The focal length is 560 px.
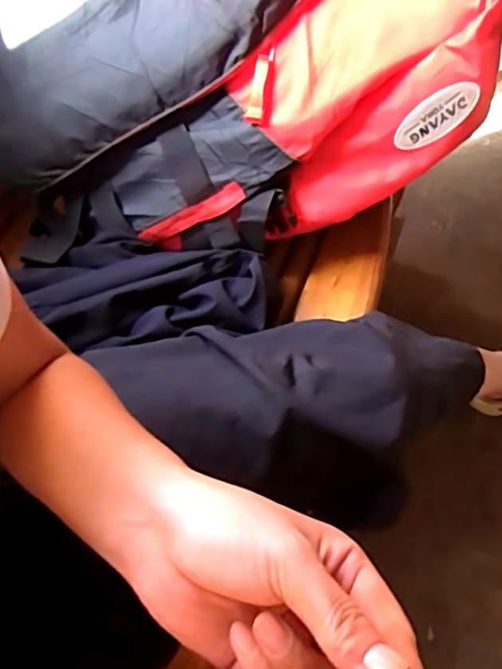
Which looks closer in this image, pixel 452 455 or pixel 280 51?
pixel 280 51

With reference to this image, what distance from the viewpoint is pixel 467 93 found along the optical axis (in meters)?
0.55

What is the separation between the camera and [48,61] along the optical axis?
61.3 cm

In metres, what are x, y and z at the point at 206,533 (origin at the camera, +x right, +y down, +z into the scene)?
(-0.018, 0.084, 0.248)

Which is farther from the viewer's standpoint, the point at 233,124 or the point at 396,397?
the point at 233,124

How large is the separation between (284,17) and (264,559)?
0.54 meters

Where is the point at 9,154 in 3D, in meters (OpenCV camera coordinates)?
(-0.285, -0.215, 0.663)

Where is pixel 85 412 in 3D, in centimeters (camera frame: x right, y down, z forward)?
(-10.1, 4.7, 35.2)

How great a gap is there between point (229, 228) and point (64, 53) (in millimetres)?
264

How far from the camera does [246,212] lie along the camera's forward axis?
63.8 centimetres

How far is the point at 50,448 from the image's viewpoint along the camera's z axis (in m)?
0.34

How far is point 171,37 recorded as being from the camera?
1.922 ft

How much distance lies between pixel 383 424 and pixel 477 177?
0.83 meters

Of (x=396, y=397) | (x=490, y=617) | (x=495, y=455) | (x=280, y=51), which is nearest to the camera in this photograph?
(x=396, y=397)

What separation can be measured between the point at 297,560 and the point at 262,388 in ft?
0.94

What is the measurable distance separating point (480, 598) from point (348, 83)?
722mm

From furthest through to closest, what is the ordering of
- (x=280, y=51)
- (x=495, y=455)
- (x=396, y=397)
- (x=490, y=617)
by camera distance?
(x=495, y=455), (x=490, y=617), (x=280, y=51), (x=396, y=397)

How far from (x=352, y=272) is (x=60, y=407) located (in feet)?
1.42

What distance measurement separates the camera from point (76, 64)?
1.985ft

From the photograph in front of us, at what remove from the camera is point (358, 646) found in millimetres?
215

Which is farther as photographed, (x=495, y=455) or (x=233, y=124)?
(x=495, y=455)

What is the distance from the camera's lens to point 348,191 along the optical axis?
626mm

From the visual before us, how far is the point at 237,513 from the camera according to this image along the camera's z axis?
249mm
